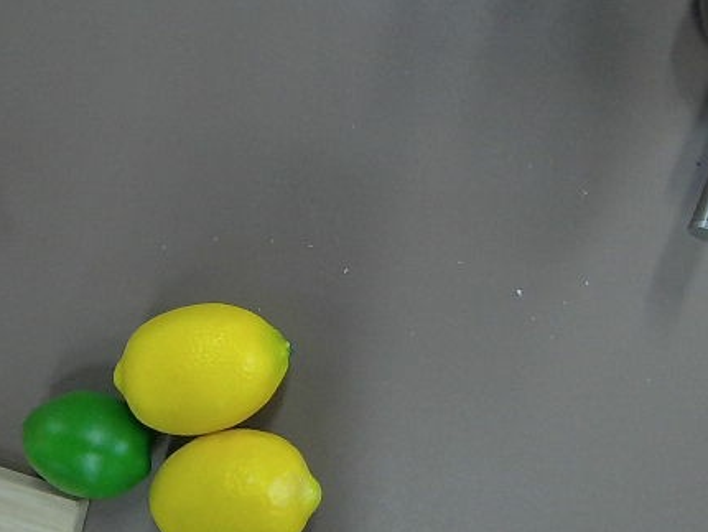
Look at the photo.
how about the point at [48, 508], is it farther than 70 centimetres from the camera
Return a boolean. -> false
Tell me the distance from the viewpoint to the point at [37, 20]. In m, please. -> 0.449
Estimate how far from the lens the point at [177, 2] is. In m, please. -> 0.444
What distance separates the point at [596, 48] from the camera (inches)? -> 16.8
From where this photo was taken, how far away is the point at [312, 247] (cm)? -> 43.4
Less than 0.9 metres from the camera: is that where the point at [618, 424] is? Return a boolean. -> true
